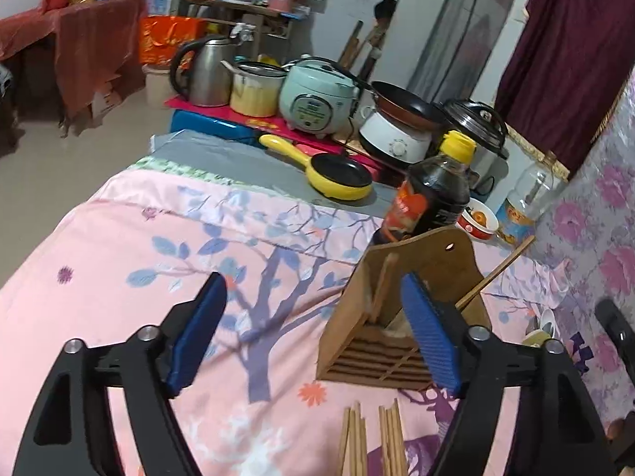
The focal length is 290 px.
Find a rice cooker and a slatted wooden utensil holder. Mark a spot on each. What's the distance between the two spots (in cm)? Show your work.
Rice cooker: at (317, 95), depth ~ 74.0 cm
Slatted wooden utensil holder: at (359, 352), depth ~ 24.0 cm
Offset in the image plane ~ 43.5 cm
Depth offset = 74.0 - 24.0 = 50.0 cm
Straight-line distance = sqrt(offset in the image plane**2 + depth offset**2) = sqrt(43.5**2 + 50.0**2) = 66.3 cm
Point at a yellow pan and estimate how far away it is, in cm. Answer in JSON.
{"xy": [341, 178], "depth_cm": 60.6}
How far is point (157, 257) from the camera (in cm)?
33.8
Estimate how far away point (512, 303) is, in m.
0.465
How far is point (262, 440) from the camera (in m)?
0.198
